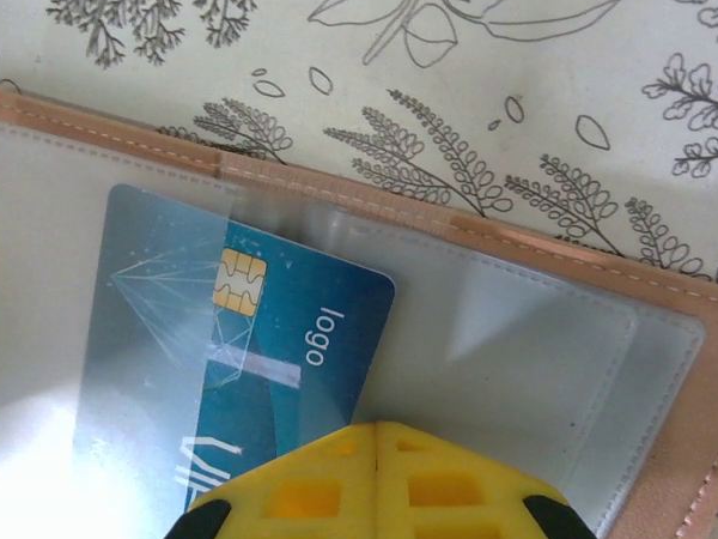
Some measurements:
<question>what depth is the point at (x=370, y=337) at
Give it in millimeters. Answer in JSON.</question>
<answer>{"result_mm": 89}</answer>
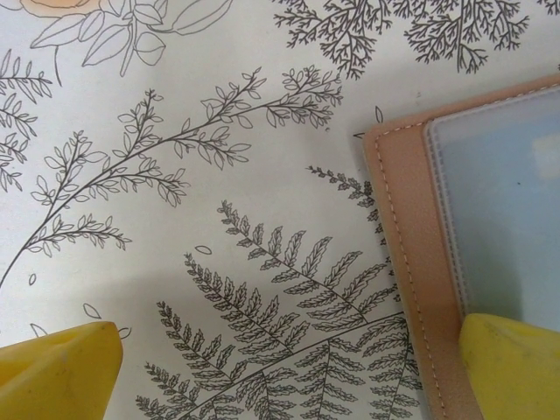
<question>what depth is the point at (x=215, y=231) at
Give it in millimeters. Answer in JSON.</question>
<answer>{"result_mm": 104}</answer>
